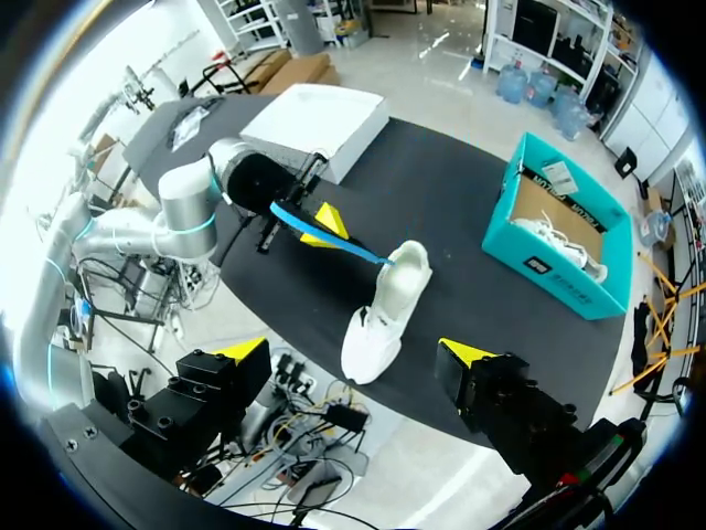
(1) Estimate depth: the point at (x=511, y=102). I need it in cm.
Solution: I'd say 149.1 cm.
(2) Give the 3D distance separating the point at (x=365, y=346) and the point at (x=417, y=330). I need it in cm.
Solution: 12.9 cm
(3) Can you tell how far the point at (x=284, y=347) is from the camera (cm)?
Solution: About 114.4 cm.
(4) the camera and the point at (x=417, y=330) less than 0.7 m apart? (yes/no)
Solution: Yes.
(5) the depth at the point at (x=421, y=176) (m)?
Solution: Roughly 0.563 m.
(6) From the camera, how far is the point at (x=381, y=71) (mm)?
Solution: Close to 1931 mm.
